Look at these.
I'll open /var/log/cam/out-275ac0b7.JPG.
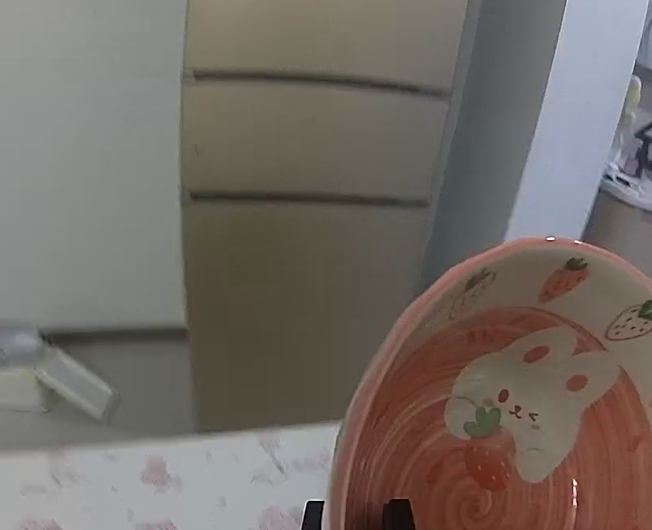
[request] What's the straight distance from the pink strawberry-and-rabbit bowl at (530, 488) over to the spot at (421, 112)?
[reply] 907 millimetres.
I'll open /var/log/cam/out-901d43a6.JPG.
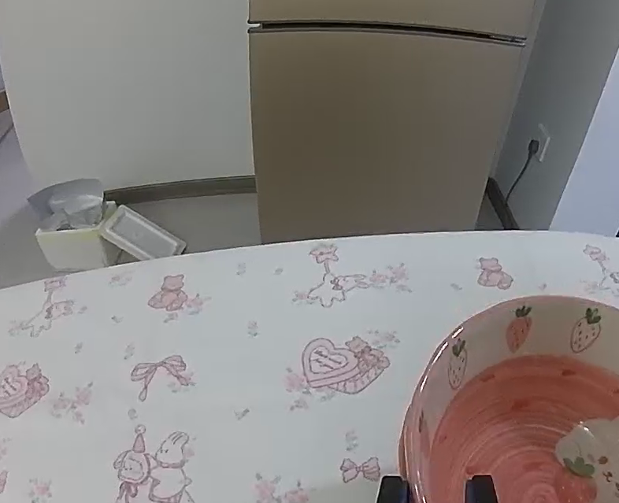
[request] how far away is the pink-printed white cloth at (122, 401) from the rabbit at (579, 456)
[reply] 218 millimetres.
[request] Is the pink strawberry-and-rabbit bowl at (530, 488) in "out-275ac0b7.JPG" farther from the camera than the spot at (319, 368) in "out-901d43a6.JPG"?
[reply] No.
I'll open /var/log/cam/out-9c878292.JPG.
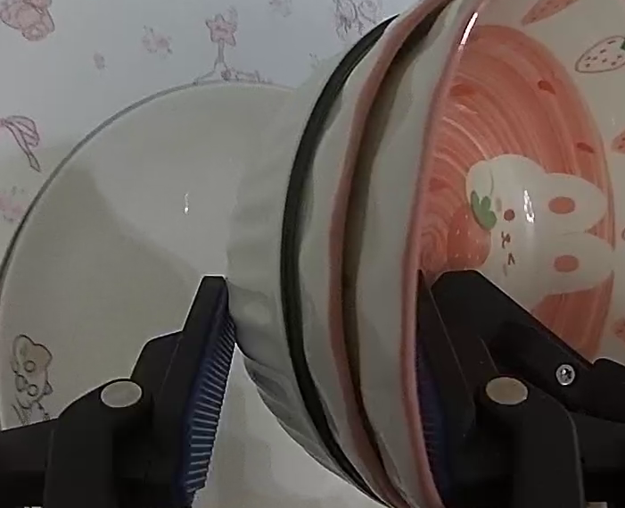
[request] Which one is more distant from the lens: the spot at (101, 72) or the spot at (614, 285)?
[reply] The spot at (101, 72).
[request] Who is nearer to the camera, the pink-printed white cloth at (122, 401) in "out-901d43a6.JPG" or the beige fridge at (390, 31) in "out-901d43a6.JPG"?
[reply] The pink-printed white cloth.
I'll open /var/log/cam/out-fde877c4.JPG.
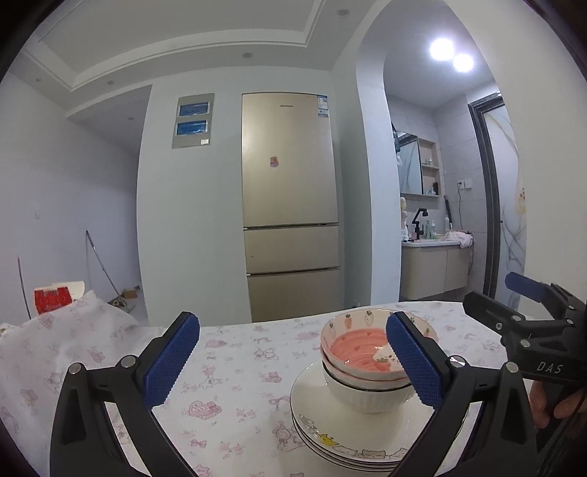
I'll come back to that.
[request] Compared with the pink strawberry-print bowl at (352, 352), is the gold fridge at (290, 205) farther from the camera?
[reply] Yes.
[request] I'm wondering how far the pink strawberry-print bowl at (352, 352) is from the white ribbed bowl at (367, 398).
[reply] 83 millimetres.
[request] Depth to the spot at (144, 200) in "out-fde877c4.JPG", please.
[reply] 1496 millimetres.
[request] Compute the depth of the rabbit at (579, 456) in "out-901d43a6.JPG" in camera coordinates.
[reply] 152 millimetres.
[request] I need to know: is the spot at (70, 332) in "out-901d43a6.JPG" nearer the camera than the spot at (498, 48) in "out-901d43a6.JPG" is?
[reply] Yes.
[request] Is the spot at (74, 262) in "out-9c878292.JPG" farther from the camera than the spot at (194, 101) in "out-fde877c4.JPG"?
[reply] No.
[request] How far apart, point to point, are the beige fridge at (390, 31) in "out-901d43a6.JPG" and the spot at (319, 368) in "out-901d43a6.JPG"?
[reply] 751 millimetres.
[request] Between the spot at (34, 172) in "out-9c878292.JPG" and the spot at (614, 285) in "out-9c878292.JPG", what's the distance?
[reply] 204 millimetres.
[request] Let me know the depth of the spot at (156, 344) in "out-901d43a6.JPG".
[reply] 259 millimetres.
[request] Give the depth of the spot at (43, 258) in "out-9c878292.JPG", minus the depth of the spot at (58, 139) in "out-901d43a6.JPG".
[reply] -1344 millimetres.
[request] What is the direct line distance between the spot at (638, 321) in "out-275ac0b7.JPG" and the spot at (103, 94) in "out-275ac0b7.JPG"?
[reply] 1472 millimetres.
